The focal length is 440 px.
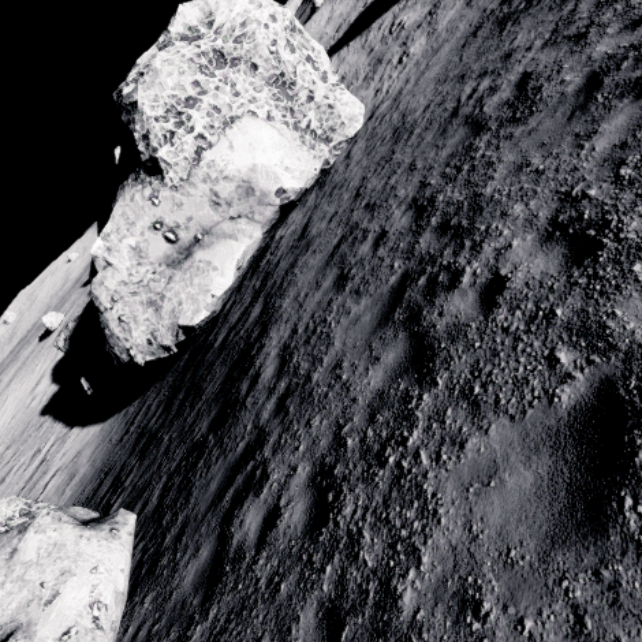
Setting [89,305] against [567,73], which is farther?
[89,305]

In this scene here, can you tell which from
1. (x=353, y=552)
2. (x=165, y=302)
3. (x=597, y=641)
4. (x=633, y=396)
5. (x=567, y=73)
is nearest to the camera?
(x=597, y=641)

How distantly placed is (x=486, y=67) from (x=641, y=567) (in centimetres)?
1135

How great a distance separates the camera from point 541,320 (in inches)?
178

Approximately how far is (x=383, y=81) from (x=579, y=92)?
45.6 feet

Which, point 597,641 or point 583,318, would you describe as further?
point 583,318

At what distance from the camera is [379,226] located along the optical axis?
9676mm

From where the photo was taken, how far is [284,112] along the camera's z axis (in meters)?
14.8

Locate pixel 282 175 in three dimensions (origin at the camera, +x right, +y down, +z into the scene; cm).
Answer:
(-131, -480, 1420)

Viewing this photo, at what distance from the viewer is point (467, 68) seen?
1188 cm

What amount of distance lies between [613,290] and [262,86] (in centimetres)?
1354

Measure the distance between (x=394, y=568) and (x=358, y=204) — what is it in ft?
31.2

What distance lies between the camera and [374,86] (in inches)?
761

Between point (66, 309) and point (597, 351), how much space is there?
54443mm

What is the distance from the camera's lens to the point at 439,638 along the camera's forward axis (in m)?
3.28

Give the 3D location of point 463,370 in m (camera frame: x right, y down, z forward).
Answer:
(1.55, 0.54, 4.90)

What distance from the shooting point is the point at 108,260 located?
15527 mm

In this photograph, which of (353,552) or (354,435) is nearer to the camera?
(353,552)

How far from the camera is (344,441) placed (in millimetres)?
5719

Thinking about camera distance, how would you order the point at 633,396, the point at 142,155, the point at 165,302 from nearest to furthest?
the point at 633,396 < the point at 142,155 < the point at 165,302

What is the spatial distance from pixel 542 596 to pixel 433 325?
3350 millimetres

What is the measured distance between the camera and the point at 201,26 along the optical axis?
1372 centimetres

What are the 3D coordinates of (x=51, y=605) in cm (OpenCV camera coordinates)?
(-412, 432, 656)
